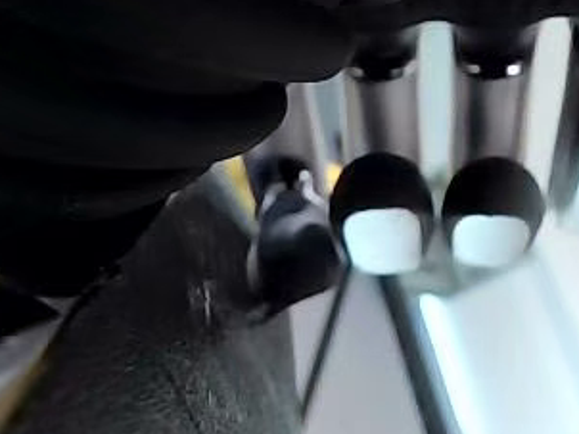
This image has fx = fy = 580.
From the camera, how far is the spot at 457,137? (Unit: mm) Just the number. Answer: 127
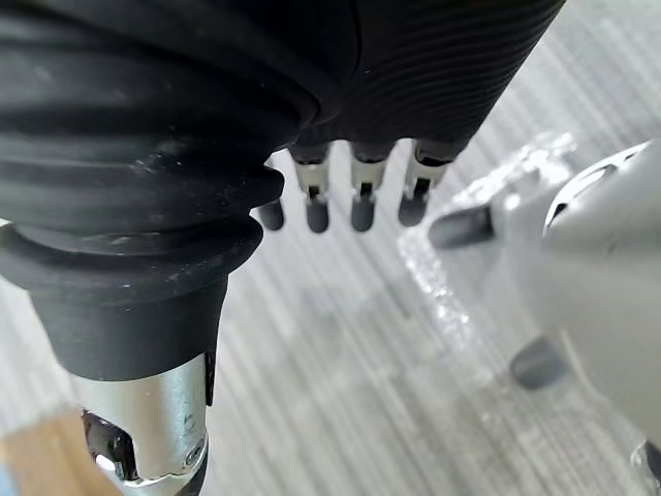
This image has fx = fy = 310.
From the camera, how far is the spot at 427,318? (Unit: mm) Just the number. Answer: 565
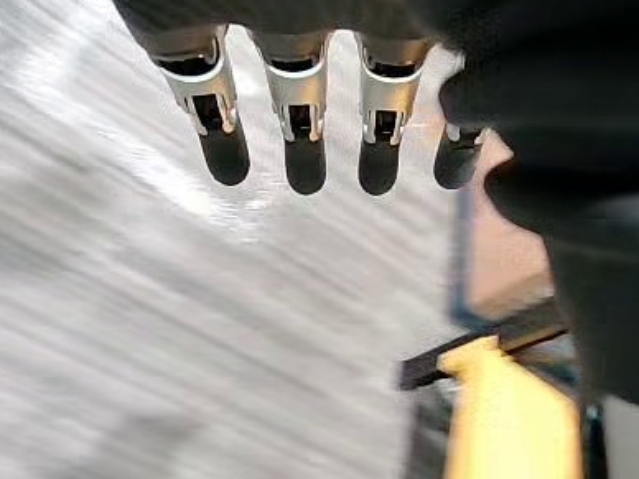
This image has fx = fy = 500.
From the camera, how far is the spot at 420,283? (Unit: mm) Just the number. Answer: 887
